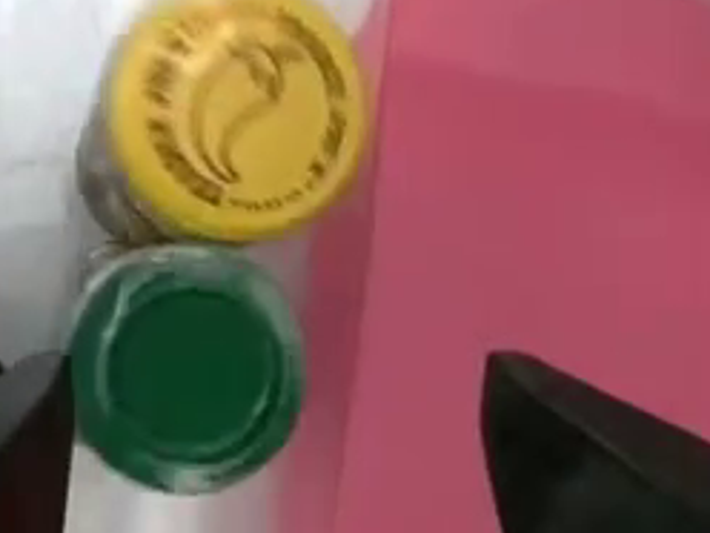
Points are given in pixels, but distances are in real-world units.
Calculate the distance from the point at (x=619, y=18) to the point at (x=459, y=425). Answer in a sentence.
The point at (x=459, y=425) lies at a distance from the point at (x=619, y=18) of about 153 millimeters.
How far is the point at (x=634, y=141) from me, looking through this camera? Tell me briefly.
The point at (x=634, y=141) is at a depth of 342 millimeters.
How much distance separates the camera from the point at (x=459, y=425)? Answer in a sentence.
In this image, the depth of the point at (x=459, y=425) is roughly 320 millimeters.
